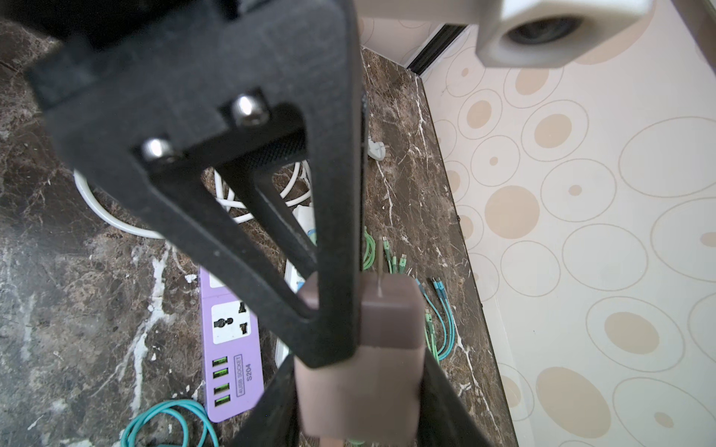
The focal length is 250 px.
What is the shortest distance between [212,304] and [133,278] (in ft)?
0.256

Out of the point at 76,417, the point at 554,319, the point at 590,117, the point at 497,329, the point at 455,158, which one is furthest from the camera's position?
the point at 455,158

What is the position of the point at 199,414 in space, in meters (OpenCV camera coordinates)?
(-0.148, 0.169, 0.234)

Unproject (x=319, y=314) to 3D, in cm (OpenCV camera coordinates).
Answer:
(-1.0, 2.4, 6.7)

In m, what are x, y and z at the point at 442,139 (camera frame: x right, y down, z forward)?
(0.223, -0.199, 0.658)

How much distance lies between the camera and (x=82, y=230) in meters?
0.231

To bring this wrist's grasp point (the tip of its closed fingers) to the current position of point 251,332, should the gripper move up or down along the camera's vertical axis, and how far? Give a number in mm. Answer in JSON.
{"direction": "down", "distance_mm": 56}

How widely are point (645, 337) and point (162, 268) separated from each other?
2.153ft

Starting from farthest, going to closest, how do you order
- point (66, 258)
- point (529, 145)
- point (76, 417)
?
point (529, 145), point (66, 258), point (76, 417)

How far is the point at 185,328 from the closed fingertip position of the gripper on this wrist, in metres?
0.238

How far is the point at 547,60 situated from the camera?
0.267 ft

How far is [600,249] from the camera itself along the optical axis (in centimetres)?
41.9

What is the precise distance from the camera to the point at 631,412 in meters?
0.389

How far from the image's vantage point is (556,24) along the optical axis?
0.070 m

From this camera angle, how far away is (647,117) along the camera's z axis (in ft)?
1.235

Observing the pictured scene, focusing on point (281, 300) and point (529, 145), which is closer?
point (281, 300)

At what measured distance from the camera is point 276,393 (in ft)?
0.231

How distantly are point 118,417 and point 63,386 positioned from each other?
0.047 metres

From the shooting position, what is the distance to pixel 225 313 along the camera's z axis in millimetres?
249

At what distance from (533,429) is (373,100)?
69.8cm

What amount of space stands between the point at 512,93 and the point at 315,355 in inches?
24.93

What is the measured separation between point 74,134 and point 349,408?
91 mm

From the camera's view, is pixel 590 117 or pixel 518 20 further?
pixel 590 117

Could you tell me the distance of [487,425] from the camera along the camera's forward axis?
0.448 meters

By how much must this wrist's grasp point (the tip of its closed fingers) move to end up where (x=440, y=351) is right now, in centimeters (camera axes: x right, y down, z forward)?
(14.2, 15.6, 33.1)

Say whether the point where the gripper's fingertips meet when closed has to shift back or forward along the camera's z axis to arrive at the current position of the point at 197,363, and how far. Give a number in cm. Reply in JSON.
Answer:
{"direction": "forward", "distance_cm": 15.5}

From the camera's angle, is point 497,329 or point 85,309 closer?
point 85,309
